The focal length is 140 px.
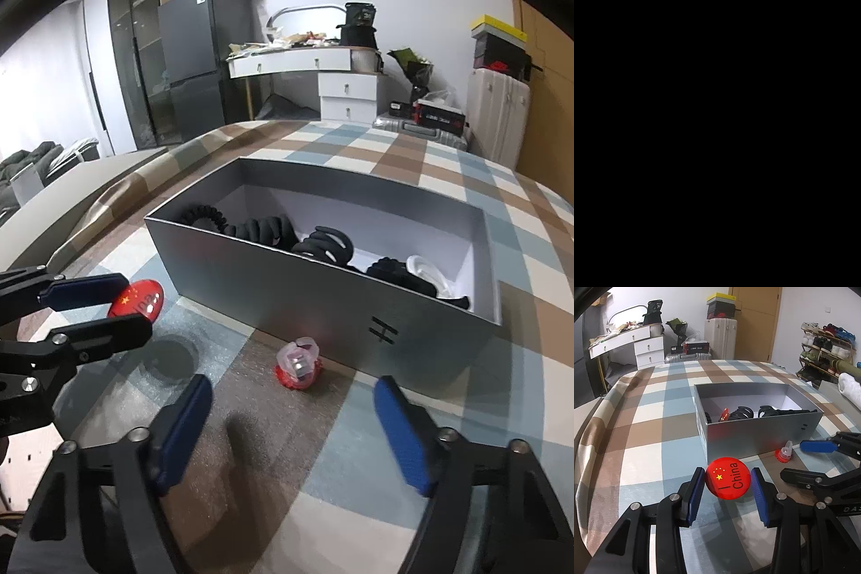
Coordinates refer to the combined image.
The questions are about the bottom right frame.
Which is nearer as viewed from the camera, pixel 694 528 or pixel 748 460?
pixel 694 528

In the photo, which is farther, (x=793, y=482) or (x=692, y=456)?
(x=692, y=456)

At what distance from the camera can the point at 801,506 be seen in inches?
2.54

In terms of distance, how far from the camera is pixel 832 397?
0.359 m

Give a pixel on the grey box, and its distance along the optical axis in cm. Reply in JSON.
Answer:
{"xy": [758, 439], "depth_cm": 15.8}

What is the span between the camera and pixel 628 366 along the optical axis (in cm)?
143.1

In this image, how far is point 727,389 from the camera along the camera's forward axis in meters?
0.211

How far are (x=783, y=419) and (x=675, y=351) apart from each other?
1445 millimetres

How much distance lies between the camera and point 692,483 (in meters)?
0.091

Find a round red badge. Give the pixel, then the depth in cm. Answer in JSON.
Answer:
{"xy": [728, 478], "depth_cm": 11.6}

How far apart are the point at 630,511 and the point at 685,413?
20.3cm

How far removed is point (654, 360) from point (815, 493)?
5.586 ft

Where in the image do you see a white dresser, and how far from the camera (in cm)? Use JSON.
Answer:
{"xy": [639, 344], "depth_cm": 108.9}

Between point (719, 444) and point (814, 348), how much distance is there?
1.620 m

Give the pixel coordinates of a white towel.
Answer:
(853,390)

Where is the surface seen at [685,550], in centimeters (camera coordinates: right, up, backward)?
(-3.3, -11.1, -8.7)

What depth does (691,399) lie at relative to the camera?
0.942ft

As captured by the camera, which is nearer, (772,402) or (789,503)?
(789,503)

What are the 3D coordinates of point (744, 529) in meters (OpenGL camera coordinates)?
(0.025, -0.097, -0.107)

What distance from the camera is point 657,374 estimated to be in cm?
43.0

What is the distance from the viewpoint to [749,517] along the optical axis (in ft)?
0.380

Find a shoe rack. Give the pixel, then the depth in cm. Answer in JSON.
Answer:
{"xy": [826, 346], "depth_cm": 83.2}

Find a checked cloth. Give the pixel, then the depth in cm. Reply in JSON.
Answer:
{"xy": [643, 419], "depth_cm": 23.3}
